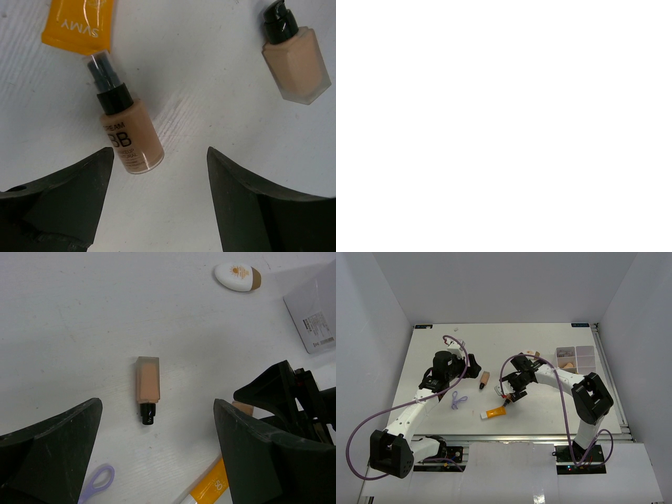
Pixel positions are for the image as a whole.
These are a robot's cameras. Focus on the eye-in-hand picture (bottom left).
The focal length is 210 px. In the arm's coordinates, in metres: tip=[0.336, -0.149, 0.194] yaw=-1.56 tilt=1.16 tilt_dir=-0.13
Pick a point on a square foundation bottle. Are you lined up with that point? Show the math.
Square foundation bottle: at (147, 385)
Where the gripper would land if lowered straight down: (125, 418)
Offset right in the picture ≈ 0.026 m
Offset up in the picture ≈ 0.048 m
Picture right, in the arm's axes = (cos(yaw), sin(yaw)) = (cos(-1.56), sin(-1.56)) = (0.011, -1.000)
Picture up, in the arm's axes = (-sin(yaw), cos(yaw)) = (1.000, 0.011)
Move = offset right · picture right + offset up · picture up = 0.026 · (0.011, -1.000) + 0.048 · (1.000, 0.011) = (0.048, -0.025) m
Target = tip + move = (0.336, -0.149) + (0.048, -0.025) = (0.384, -0.174) m
Distance to move = √(0.048² + (-0.025)²) = 0.054 m
Lined up (within 0.02 m)? 0.054 ≥ 0.02, so no
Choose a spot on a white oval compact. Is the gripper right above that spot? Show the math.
White oval compact: at (237, 277)
Where the gripper would land if lowered straight down: (125, 418)
Offset right in the picture ≈ 0.198 m
Offset up in the picture ≈ 0.276 m
Picture right, in the arm's axes = (cos(yaw), sin(yaw)) = (cos(-1.56), sin(-1.56)) = (0.011, -1.000)
Picture up, in the arm's axes = (-sin(yaw), cos(yaw)) = (1.000, 0.011)
Move = offset right · picture right + offset up · picture up = 0.198 · (0.011, -1.000) + 0.276 · (1.000, 0.011) = (0.278, -0.195) m
Target = tip + move = (0.336, -0.149) + (0.278, -0.195) = (0.614, -0.344) m
Distance to move = √(0.278² + (-0.195)²) = 0.340 m
Lined up (within 0.02 m)? 0.340 ≥ 0.02, so no
